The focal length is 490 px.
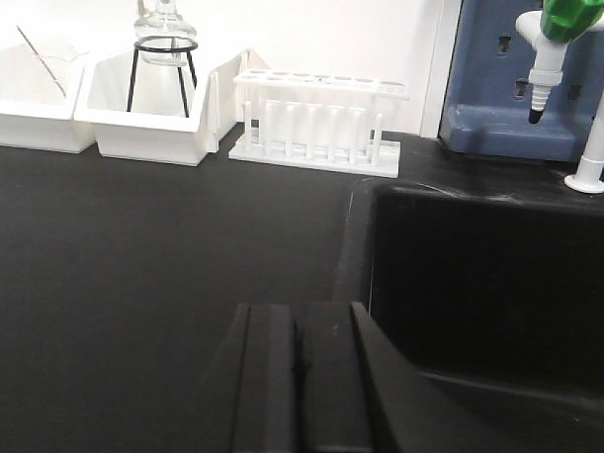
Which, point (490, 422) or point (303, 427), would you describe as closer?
point (303, 427)

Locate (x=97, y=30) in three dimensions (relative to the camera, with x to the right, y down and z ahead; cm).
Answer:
(-32.1, -30.9, 76.4)

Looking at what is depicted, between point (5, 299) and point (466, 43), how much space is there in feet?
2.02

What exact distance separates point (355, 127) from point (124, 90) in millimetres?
315

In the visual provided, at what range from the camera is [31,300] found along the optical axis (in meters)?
0.39

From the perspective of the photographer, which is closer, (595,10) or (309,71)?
(595,10)

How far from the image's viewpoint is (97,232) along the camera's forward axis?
1.583 feet

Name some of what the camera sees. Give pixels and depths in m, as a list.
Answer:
- black sink (487, 287): 0.614 m

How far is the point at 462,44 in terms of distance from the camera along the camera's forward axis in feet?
2.19

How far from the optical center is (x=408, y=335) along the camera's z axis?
66.9cm

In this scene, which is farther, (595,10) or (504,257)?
(504,257)

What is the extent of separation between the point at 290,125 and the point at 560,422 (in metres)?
0.51

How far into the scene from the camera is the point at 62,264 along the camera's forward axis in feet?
1.43

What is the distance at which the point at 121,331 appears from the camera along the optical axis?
0.37m

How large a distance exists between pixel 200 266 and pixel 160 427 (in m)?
0.17

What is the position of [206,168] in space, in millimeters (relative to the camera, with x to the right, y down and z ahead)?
(-122, -73, 620)

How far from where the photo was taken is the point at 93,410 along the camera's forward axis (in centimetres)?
30.8

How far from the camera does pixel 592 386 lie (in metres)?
0.64
